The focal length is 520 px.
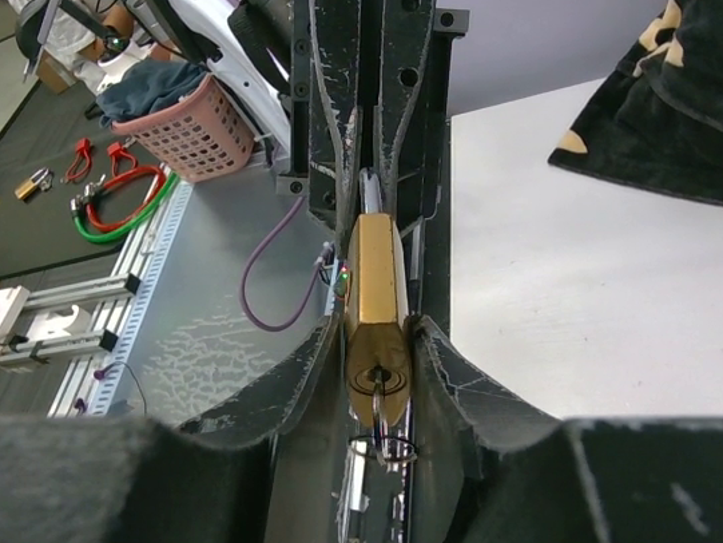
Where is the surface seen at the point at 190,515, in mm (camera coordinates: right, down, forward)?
(-12, 18, 38)

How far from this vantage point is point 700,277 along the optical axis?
1.714 ft

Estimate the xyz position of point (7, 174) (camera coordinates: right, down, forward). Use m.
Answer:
(-2.343, -0.643, 3.509)

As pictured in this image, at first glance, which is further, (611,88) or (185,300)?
(185,300)

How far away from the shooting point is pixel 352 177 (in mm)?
182

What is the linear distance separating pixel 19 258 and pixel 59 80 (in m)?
3.480

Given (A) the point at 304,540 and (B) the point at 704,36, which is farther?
(B) the point at 704,36

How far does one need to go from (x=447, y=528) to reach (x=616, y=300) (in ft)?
1.803

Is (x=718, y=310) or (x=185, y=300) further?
(x=185, y=300)

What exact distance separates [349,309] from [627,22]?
78.6 centimetres

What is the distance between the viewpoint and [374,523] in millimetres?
524

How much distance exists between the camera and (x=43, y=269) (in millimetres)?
1098

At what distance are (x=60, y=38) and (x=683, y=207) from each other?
1.536 meters

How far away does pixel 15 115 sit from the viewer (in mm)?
4124

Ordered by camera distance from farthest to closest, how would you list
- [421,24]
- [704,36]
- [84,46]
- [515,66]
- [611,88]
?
[84,46] → [515,66] → [611,88] → [704,36] → [421,24]

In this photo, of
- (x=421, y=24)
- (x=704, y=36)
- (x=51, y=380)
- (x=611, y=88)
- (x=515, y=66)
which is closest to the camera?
(x=421, y=24)

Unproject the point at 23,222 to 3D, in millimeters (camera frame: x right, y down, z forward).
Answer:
(-795, -115, 1247)

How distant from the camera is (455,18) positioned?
8.70 inches

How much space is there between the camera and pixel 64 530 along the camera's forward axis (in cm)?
3.2

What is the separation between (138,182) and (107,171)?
0.141m

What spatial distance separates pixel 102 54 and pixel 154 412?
105.1 centimetres

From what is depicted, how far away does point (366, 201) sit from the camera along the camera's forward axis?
0.175 metres

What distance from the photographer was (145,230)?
39.21 inches
